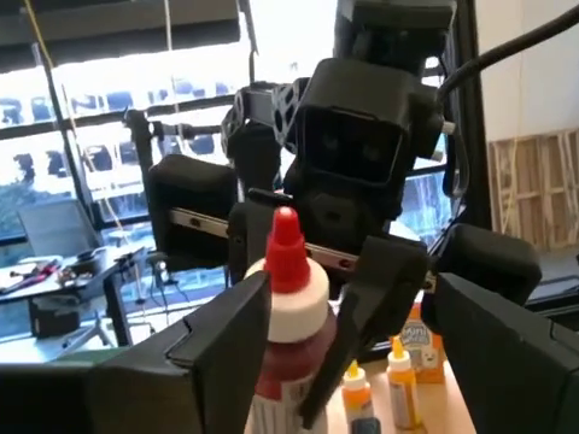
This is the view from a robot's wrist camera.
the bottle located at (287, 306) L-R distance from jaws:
Left 2 centimetres
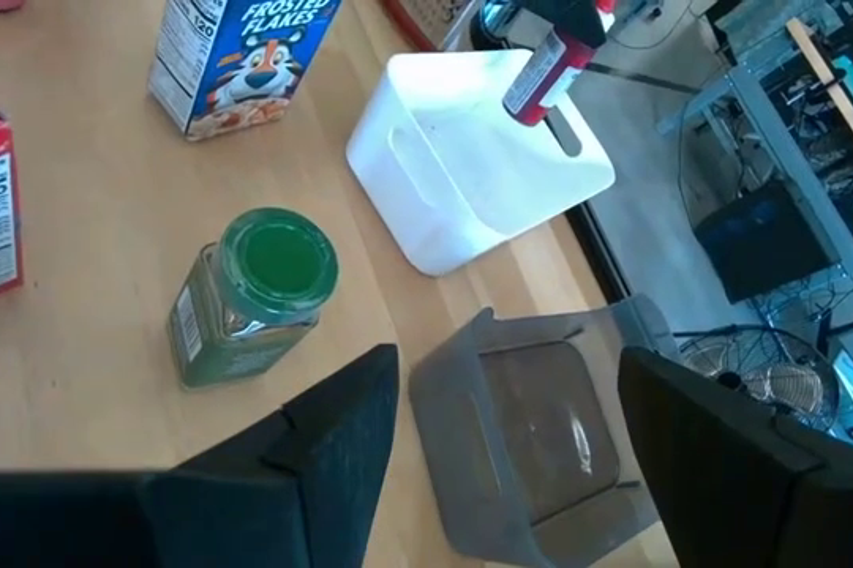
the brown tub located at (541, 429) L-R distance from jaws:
Right 4 centimetres
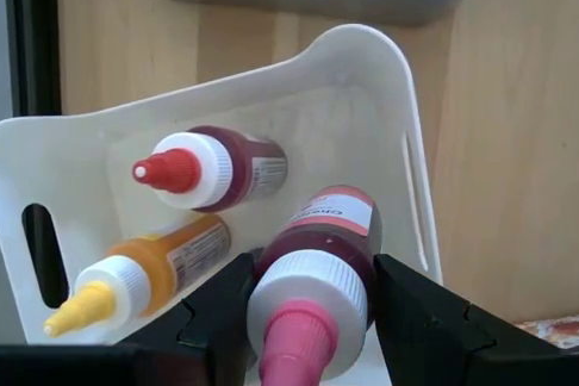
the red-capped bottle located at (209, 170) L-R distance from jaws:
Left 3 centimetres
